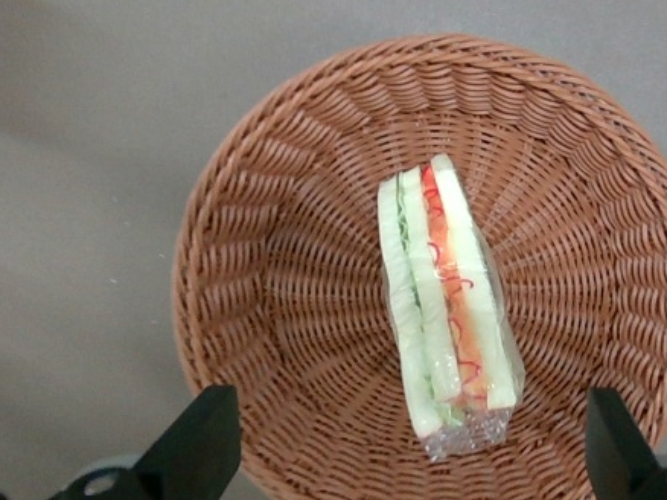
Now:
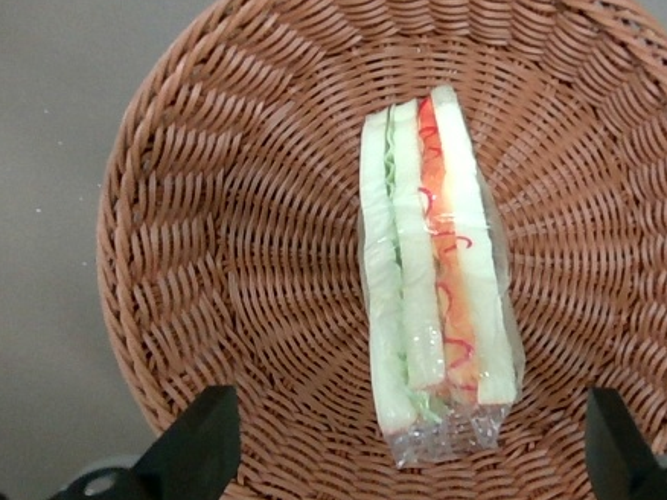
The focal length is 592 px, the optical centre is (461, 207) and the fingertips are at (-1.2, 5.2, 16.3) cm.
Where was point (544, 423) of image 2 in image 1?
[548, 422]
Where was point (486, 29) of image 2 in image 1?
[471, 104]
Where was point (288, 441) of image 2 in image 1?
[337, 455]
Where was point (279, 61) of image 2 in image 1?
[305, 145]
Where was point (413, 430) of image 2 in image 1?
[441, 433]
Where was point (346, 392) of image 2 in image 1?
[381, 410]
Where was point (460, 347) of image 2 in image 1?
[471, 367]
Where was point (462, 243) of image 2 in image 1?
[466, 284]
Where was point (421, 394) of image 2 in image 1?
[444, 405]
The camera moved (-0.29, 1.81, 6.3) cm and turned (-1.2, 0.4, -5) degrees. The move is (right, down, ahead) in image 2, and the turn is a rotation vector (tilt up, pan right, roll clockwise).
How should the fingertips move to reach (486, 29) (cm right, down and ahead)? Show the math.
In image 1: (471, 104)
Lens distortion: small
With the camera's turn undone = (471, 104) rotated by (1.2, -0.4, 5) degrees = (476, 92)
Disparity in y = 92 - 29 = 63 px
Pixels from centre = 92 - 207 = -115 px
Depth = (focal length · move down - pixels from centre · move ahead) / disparity = (592 · 1.81 - (-115) · 6.3) / 63 = (1071.52 - (-724.5)) / 63 = 1796.02 / 63 = 28.5 cm
Right of the camera = (x - centre x) · depth / focal length = (486 - 461) · 28.5 / 592 = 1.2 cm
Down from the camera = (y - centre y) · depth / focal length = (29 - 207) · 28.5 / 592 = -8.6 cm
From the fingertips = (right, down, depth) - fingertips = (1.2, -8.6, 28.5) - (-1.2, 5.2, 16.3) = (2.4, -13.8, 12.2) cm
If I closed now, would that point be between the fingertips? no
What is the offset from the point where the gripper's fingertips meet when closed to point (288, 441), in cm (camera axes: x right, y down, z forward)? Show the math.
In image 1: (337, 455)
Lens distortion: small
With the camera's turn undone = (337, 455) rotated by (1.2, -0.4, 5) degrees = (313, 429)
Disparity in x = 313 - 288 = 25 px
Pixels from centre = 313 - 461 = -148 px
Depth = (focal length · move right - pixels from centre · move ahead) / disparity = (592 · (-0.29) - (-148) · 6.3) / 25 = (-171.68 - (-932.4)) / 25 = 760.72 / 25 = 30.4 cm
Right of the camera = (x - centre x) · depth / focal length = (288 - 461) · 30.4 / 592 = -8.9 cm
Down from the camera = (y - centre y) · depth / focal length = (441 - 207) · 30.4 / 592 = 12.0 cm
From the fingertips = (right, down, depth) - fingertips = (-8.9, 12.0, 30.4) - (-1.2, 5.2, 16.3) = (-7.7, 6.8, 14.1) cm
If I closed now, would that point be between the fingertips? no
